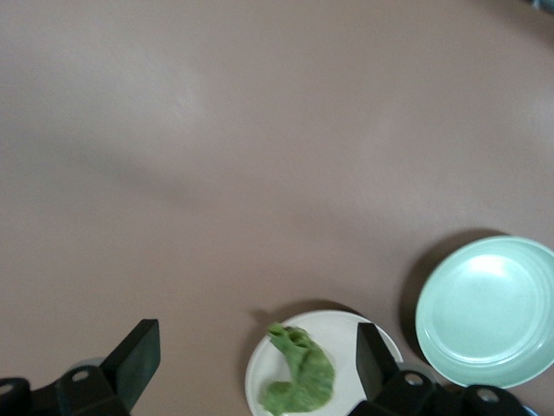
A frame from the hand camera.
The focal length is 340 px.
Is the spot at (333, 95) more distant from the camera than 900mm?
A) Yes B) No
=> B) No
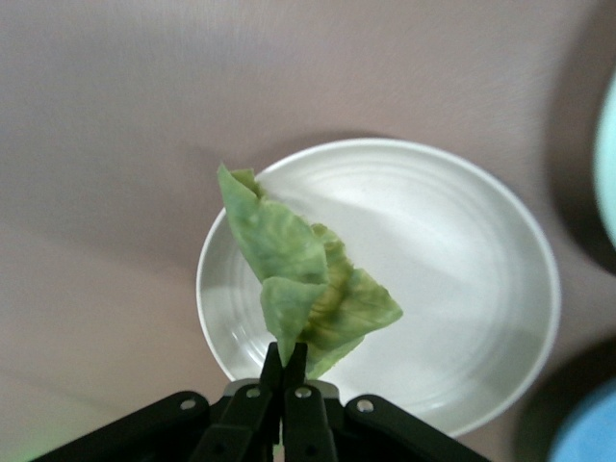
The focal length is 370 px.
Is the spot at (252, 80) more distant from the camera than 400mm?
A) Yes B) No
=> B) No
